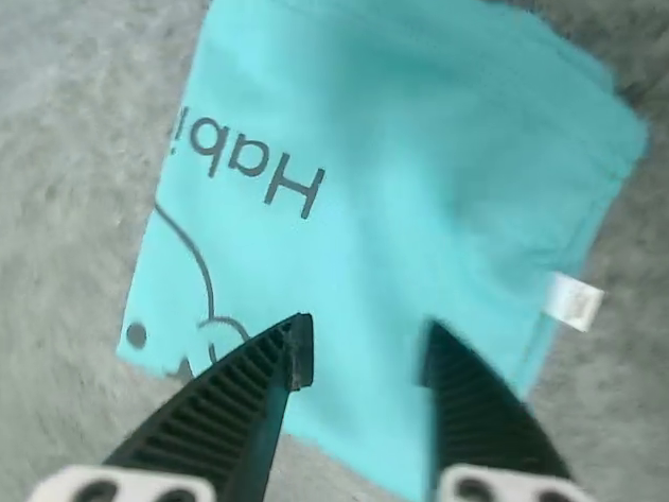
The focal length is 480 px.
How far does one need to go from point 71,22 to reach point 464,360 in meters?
0.18

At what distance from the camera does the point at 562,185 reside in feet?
0.55

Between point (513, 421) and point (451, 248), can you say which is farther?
point (451, 248)

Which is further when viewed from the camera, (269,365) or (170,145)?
(170,145)

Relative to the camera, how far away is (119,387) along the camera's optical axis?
0.743 ft

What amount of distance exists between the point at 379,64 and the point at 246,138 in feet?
0.18

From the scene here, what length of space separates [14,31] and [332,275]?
0.508 ft

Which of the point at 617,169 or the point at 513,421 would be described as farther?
the point at 617,169

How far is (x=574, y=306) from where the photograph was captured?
0.18 metres

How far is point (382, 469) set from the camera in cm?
20.9

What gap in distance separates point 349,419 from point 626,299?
0.12 meters

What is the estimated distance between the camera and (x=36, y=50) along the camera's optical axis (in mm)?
186

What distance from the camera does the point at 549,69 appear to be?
0.519 feet

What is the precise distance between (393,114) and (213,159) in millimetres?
71

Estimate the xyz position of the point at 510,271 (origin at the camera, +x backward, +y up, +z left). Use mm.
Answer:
(-177, -8, -66)

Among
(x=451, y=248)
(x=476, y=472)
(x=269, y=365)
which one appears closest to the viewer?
(x=476, y=472)

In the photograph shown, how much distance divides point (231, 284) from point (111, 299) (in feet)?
0.19

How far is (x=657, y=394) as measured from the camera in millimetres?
187

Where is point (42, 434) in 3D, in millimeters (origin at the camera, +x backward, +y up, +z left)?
(-242, -92, 146)

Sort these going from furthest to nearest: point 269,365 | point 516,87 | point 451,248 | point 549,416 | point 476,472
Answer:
point 549,416 → point 451,248 → point 516,87 → point 269,365 → point 476,472

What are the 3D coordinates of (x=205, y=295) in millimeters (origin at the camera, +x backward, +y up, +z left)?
(-202, -19, 54)

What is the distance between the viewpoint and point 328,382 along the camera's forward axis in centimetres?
20.1

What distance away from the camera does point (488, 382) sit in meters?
0.10
